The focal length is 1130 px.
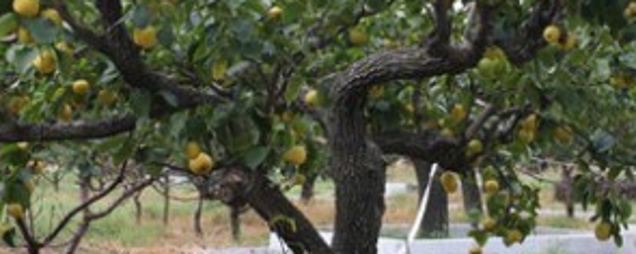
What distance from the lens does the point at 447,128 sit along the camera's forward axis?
4169 millimetres

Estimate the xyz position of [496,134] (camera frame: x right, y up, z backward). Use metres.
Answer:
(0.61, -0.02, -3.93)

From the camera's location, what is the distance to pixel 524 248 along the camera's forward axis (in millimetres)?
12000

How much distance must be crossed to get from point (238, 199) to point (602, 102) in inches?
61.9

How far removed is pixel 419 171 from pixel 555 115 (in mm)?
8675

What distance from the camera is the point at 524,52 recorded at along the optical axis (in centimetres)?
333

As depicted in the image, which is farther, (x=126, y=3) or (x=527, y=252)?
(x=527, y=252)

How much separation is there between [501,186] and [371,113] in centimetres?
60

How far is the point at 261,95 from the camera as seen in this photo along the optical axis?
3203 mm

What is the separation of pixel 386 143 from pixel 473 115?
0.65 m

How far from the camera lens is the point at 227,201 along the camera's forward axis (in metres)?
3.65

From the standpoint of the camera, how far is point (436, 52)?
3.31 meters

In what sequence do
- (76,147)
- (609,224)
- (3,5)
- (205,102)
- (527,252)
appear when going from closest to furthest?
(3,5)
(205,102)
(609,224)
(76,147)
(527,252)

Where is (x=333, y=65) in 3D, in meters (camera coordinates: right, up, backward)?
(0.05, 0.22, -4.07)

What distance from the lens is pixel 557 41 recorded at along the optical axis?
3184mm

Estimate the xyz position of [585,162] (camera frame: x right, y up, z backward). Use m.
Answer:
(1.00, -0.13, -4.33)

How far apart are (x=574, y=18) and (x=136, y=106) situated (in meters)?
1.16

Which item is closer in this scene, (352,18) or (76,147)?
(352,18)

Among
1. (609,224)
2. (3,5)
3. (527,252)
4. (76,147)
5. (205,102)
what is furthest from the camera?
(527,252)

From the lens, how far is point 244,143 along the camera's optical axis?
2.93 m

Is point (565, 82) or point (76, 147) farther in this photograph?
point (76, 147)

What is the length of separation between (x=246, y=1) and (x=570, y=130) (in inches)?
58.2

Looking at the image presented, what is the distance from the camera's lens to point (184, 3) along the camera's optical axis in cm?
303
